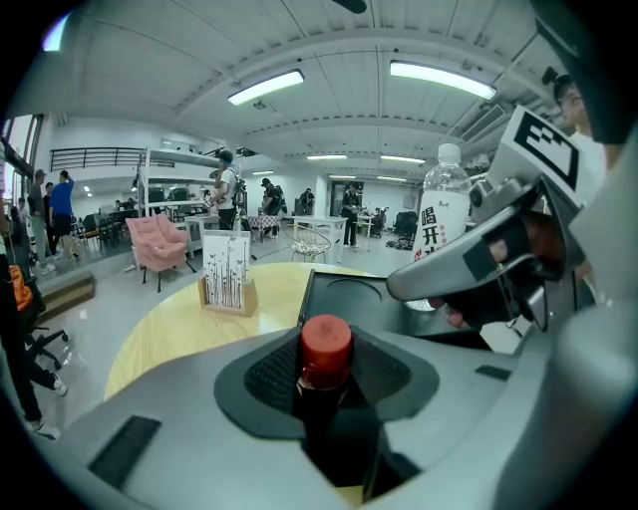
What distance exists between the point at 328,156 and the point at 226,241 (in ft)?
15.219

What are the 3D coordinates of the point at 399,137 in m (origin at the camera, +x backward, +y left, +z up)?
(-2.912, -1.914, 2.856)

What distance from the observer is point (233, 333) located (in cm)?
19.6

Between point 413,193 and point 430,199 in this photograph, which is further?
point 413,193

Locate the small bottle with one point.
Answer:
(327, 351)

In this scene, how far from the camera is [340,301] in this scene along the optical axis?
205 millimetres

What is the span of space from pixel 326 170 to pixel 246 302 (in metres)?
5.568

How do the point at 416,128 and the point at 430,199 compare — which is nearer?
the point at 430,199

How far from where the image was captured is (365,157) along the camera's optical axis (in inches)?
162.55

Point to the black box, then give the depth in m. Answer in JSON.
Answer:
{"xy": [345, 297], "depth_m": 0.211}

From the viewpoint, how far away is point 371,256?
3264mm

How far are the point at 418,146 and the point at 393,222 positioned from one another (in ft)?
8.573

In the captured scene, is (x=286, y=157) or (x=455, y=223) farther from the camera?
(x=286, y=157)

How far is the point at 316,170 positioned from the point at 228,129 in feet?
9.235

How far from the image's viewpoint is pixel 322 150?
4334 millimetres

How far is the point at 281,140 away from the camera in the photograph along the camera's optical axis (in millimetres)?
3614

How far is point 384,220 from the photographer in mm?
5075

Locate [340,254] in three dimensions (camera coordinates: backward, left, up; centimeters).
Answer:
(-273.5, -35.2, -1.1)

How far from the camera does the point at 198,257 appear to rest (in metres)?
2.336
